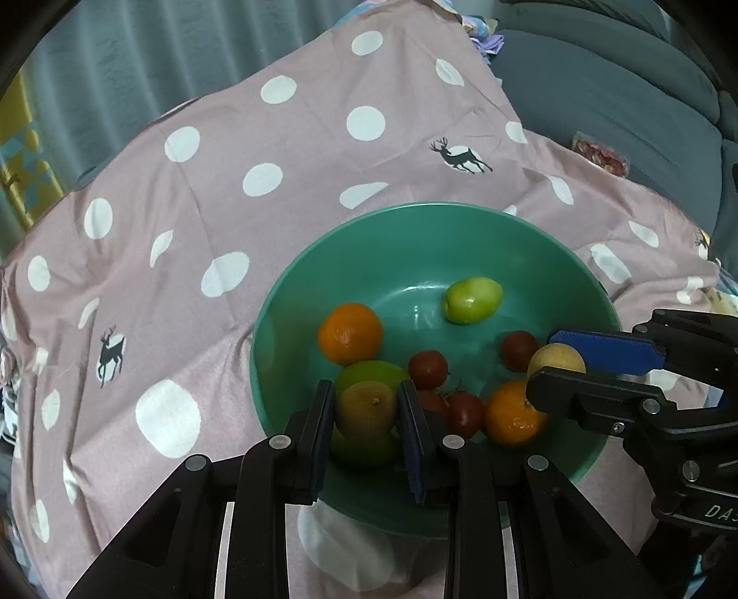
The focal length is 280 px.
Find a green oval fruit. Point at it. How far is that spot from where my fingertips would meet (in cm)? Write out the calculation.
Where the fingertips would meet: pixel (366, 388), depth ~ 13.1 cm
Green oval fruit: pixel (470, 300), depth ~ 19.7 cm
Ahead = object depth - fingertip depth = 19.7 - 13.1 = 6.6 cm
Right of the fingertips ~ 7.6 cm
Down from the fingertips ~ -4.5 cm
Straight-line distance = sqrt(ahead**2 + right**2 + down**2) = sqrt(6.6**2 + 7.6**2 + (-4.5)**2) = 11.0 cm
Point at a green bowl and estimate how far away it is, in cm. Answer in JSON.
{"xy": [393, 261], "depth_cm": 22.0}
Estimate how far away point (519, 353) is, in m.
0.175
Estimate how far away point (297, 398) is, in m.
0.161
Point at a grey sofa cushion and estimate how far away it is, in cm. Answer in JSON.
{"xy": [559, 108], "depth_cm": 36.0}
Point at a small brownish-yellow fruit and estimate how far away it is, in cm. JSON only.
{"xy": [367, 406], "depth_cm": 10.5}
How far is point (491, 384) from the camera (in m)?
0.183
